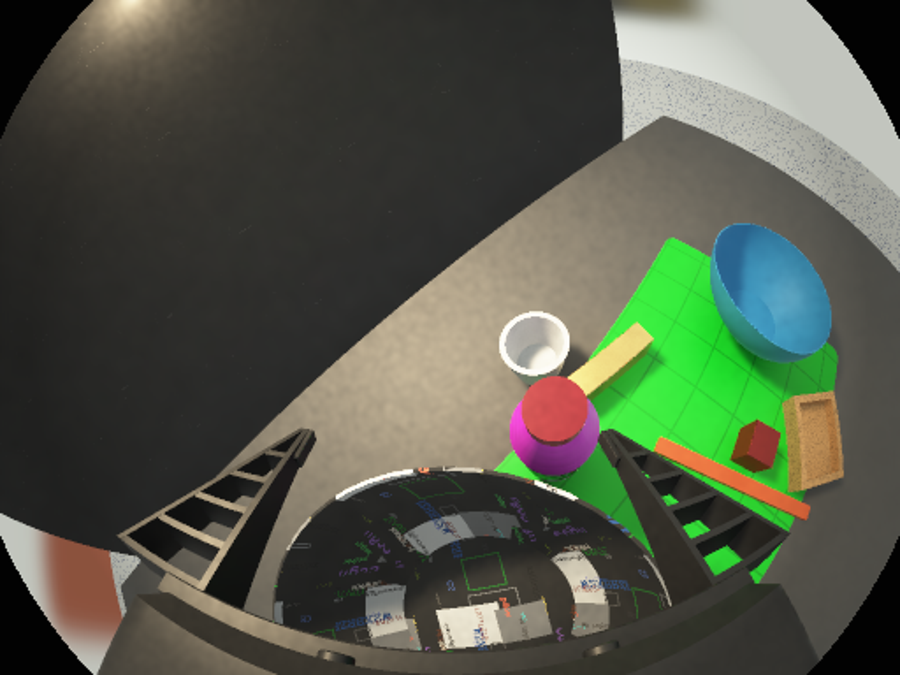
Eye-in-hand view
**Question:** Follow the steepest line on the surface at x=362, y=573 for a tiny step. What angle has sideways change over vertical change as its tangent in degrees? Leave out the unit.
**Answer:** 31

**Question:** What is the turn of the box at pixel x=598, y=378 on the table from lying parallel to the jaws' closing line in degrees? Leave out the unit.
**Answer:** 29

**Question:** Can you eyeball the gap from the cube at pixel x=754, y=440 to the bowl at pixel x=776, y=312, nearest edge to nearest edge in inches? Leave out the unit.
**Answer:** 2.1

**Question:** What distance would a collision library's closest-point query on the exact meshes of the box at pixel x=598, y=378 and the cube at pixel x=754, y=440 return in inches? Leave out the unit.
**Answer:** 4.8

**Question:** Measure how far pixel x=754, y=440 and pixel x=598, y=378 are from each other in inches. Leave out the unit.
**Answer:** 6.1

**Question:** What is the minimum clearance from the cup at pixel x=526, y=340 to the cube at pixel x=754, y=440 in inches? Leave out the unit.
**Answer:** 7.2

